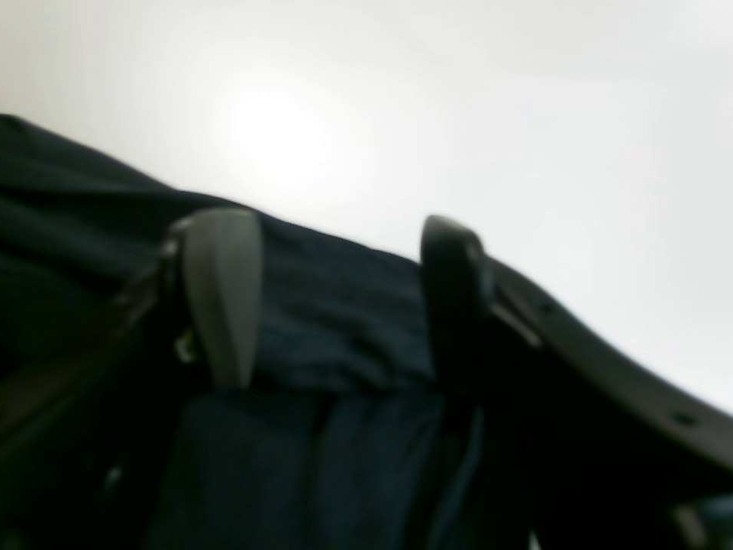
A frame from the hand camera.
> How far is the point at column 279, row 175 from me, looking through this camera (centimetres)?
22 cm.
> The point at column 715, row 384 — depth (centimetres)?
21 cm.
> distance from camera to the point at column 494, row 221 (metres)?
0.22 m.
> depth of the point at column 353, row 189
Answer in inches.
9 in.
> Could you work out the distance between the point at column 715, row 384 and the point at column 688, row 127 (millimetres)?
149 mm.
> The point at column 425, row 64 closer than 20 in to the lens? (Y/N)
Y.
